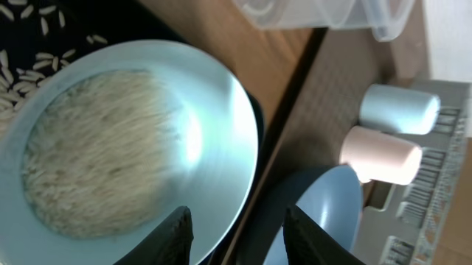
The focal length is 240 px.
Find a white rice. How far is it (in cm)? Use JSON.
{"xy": [85, 132], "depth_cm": 12.6}
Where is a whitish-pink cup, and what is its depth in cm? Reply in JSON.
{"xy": [382, 157], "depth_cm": 31.6}
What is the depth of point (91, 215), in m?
0.133
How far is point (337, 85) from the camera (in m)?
0.300
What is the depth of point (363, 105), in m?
0.361
